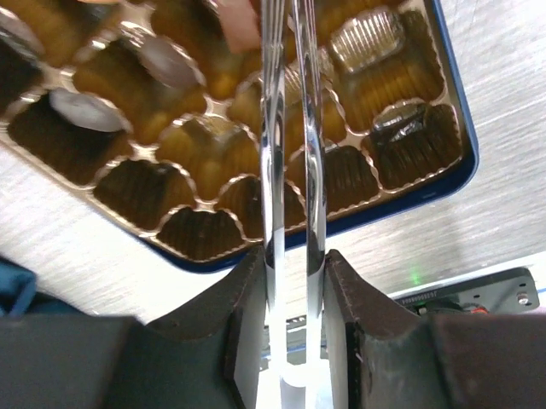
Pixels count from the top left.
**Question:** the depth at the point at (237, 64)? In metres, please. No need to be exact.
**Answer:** 0.16 metres

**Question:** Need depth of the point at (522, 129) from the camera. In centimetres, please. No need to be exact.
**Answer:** 21 centimetres

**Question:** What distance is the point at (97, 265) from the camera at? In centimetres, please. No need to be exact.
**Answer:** 35 centimetres

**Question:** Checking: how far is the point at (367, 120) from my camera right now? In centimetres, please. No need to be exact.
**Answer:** 16 centimetres

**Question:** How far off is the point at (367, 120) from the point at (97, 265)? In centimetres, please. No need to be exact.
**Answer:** 29 centimetres

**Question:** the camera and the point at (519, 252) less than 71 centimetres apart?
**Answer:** yes

